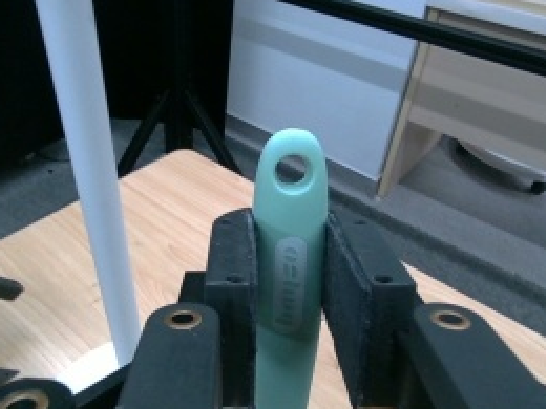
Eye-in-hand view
the surface at (137, 61) camera distance - 1.73 m.
closer to viewer the spatula at (290, 271) vs the surface at (215, 110) - The spatula at (290, 271).
the surface at (290, 78) or the surface at (131, 240) farther away - The surface at (290, 78).
camera-to-surface at (351, 145) distance - 1.67 m.
direct distance the spatula at (290, 271)–the surface at (137, 61) - 1.80 m.
